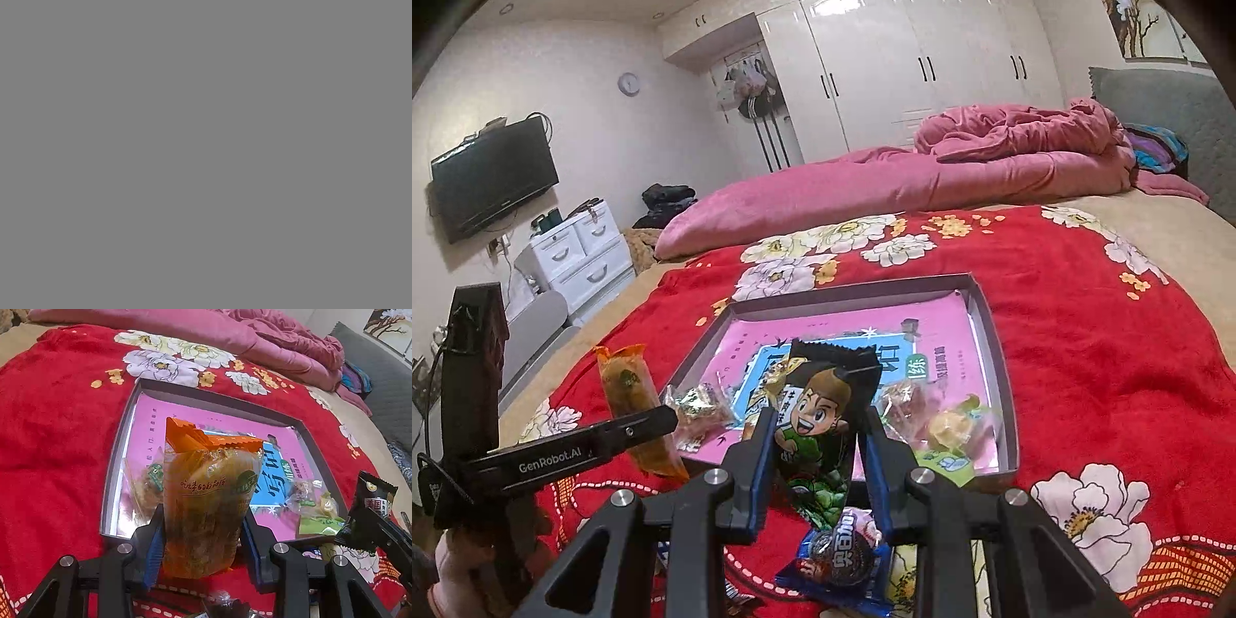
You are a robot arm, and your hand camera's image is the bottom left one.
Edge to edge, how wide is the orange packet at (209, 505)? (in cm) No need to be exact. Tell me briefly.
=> The orange packet at (209, 505) measures 4 cm across.
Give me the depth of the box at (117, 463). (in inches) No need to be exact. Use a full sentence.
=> The box at (117, 463) has a depth from the camera of 8 in.
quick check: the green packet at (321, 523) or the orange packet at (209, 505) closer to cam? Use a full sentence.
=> Measured from the camera, the closer of the green packet at (321, 523) and the orange packet at (209, 505) is the orange packet.
